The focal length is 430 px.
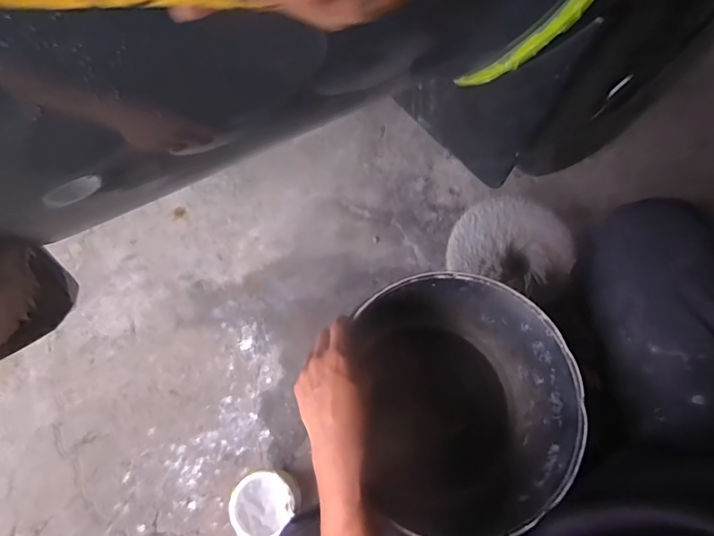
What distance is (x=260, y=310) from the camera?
898mm

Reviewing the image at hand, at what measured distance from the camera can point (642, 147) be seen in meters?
0.99

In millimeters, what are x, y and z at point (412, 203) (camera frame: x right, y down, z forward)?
(128, -147, 978)

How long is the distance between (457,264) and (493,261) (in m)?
0.06

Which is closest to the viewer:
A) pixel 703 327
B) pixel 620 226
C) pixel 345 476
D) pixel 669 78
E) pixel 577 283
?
pixel 345 476

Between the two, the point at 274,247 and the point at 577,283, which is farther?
the point at 274,247

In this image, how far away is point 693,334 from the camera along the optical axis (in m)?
0.48

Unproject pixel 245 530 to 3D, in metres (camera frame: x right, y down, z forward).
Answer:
(-0.184, 0.436, 0.706)

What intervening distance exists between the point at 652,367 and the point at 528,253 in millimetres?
274

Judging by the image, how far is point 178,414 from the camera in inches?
32.43

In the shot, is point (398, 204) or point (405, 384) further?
point (398, 204)

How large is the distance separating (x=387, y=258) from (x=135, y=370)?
21.84 inches

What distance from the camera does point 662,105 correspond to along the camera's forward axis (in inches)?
37.11

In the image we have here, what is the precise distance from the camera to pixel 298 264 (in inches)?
36.73

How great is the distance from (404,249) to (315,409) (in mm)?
538

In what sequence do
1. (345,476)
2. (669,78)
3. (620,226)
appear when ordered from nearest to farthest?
1. (345,476)
2. (620,226)
3. (669,78)

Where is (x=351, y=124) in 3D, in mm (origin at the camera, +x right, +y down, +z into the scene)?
(-13, -351, 1053)

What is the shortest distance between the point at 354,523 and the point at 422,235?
0.65 meters

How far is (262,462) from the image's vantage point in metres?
0.79

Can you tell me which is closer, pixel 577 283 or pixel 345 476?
pixel 345 476

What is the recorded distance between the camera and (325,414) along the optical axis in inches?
17.25

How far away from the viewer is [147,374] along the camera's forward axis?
0.84 meters

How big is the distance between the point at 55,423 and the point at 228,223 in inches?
19.97
